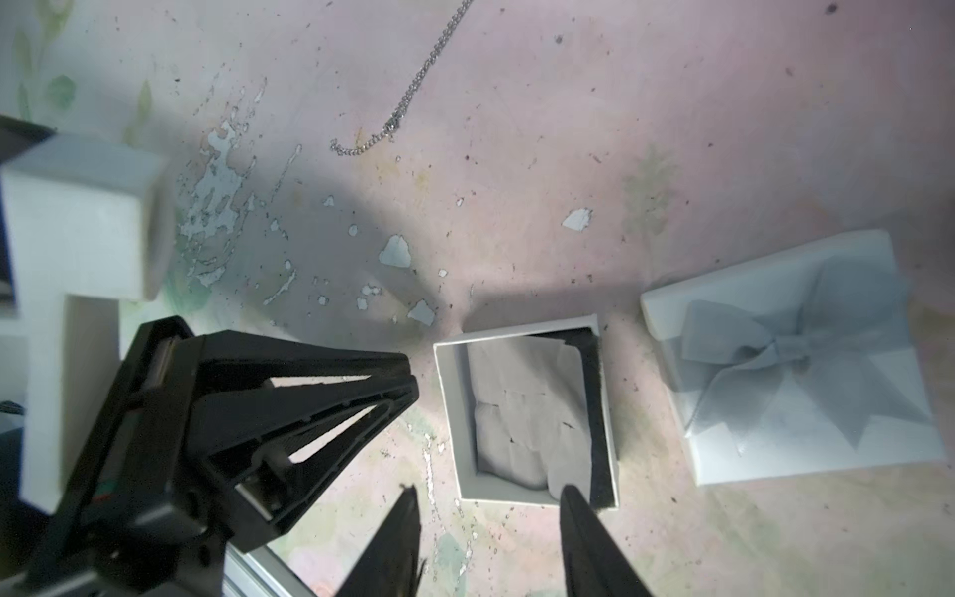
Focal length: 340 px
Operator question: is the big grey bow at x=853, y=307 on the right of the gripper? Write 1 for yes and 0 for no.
1
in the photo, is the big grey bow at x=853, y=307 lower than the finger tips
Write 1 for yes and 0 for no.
0
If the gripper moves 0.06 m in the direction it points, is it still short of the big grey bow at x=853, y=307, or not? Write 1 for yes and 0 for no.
0
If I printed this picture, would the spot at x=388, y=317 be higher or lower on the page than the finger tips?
higher
